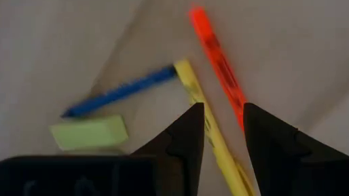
Now find how far the pale green eraser at (x=88, y=133) is from the orange crayon at (x=215, y=57).
A) 443 millimeters
B) 105 millimeters
C) 216 millimeters
Answer:
B
Need to know how long the pale green eraser at (x=88, y=133) is before moving on.
A) 52 millimeters
B) 93 millimeters
Answer:
A
What distance is the blue pen at (x=120, y=92) from the camera at?
A) 141 millimeters
B) 241 millimeters
Answer:
A
